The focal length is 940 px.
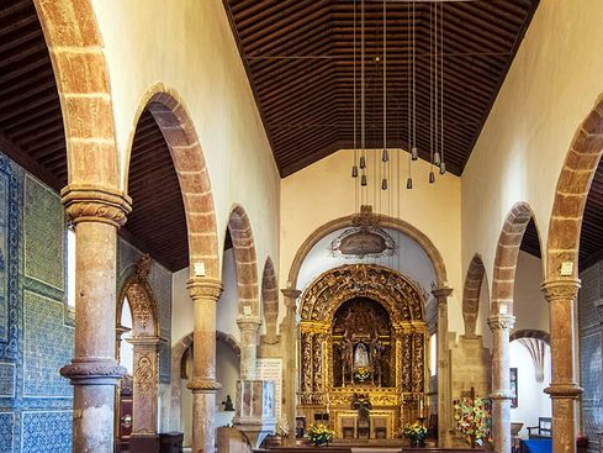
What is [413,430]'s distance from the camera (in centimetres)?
2339

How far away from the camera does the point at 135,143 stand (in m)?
15.0

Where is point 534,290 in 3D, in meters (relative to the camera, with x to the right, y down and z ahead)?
(6.29, 1.73, 25.56)

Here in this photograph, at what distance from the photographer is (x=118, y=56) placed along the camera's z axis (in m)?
8.54

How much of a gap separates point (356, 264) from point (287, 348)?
6.85 m

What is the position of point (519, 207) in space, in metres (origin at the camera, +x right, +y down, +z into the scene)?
(3.81, -0.32, 16.60)

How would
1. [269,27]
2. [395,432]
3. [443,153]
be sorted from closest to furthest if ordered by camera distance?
[269,27], [443,153], [395,432]

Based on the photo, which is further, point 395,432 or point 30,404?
point 395,432

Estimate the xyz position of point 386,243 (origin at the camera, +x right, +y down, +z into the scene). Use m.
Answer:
(2.32, 0.47, 25.81)

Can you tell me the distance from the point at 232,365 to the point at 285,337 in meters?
5.77

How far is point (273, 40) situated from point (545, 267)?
22.4 ft

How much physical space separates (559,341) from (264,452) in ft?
17.5

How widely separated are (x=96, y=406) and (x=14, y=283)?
16.8 feet

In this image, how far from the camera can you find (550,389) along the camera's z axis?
45.1 ft

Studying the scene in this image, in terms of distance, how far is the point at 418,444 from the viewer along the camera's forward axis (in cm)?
2437

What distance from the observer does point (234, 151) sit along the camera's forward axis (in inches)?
631

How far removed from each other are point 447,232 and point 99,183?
1676cm

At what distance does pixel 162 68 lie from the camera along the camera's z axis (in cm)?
1069

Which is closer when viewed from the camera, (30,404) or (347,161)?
(30,404)

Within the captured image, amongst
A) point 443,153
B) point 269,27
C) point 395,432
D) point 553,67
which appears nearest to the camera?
point 553,67

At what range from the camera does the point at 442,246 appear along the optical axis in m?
24.0

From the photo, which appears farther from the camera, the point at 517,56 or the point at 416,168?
the point at 416,168

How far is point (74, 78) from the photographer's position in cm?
803
